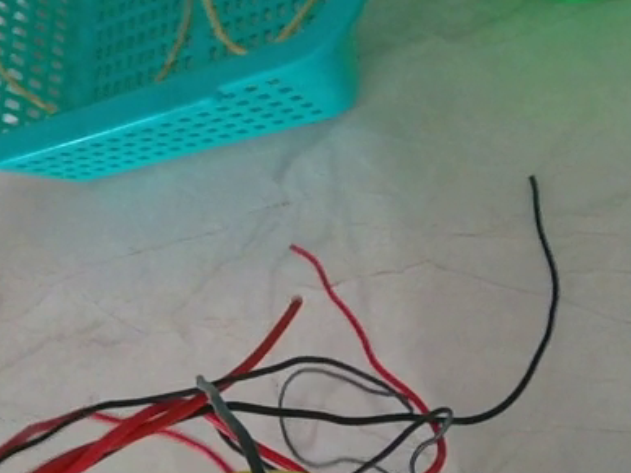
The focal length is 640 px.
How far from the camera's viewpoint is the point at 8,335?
387mm

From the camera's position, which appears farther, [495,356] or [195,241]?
[195,241]

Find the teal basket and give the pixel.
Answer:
(121, 135)

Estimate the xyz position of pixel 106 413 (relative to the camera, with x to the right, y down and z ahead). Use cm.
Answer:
(-11.6, 9.9, 34.2)

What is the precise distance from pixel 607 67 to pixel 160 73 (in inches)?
9.67

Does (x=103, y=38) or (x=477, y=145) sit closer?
(x=477, y=145)

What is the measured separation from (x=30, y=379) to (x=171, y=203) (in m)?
0.138

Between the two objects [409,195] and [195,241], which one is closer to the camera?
[409,195]

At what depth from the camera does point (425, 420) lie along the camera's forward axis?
0.921 feet

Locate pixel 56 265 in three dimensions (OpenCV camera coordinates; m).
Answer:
(-0.163, 0.018, 0.388)

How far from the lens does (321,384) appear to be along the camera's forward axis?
0.303 meters

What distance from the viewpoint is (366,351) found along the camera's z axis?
0.300 meters

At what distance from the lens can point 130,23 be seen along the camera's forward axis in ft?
1.382

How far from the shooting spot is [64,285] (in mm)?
381

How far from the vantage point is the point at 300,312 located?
1.044 feet

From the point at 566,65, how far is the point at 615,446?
0.168 meters

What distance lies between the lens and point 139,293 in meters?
0.358

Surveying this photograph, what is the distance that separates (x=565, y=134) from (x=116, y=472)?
0.279m
